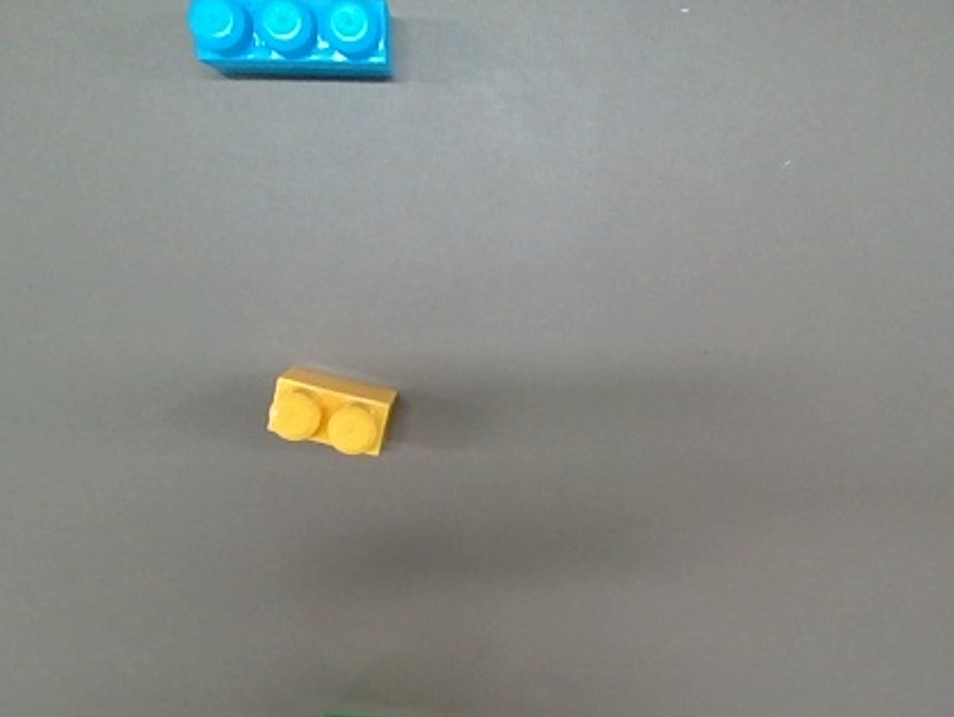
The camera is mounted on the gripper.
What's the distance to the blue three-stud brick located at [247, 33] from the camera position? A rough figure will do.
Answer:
17 inches
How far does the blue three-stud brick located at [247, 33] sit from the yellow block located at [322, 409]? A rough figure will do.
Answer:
8 inches
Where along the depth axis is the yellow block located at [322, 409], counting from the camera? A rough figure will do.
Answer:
19 inches
